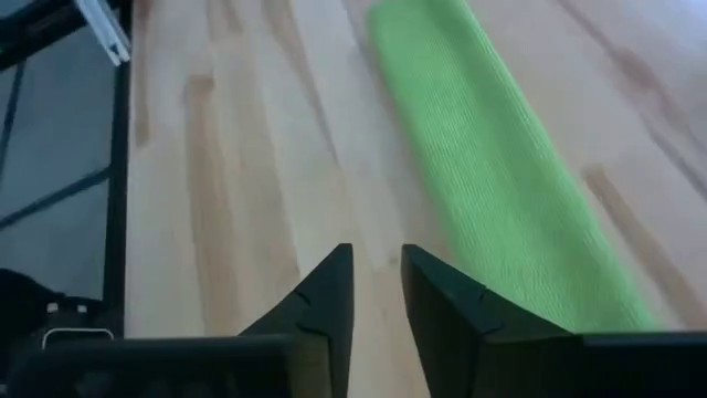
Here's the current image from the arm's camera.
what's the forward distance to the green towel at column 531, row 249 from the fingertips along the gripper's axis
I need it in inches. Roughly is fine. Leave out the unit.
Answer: 3
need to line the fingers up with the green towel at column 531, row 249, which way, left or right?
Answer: right
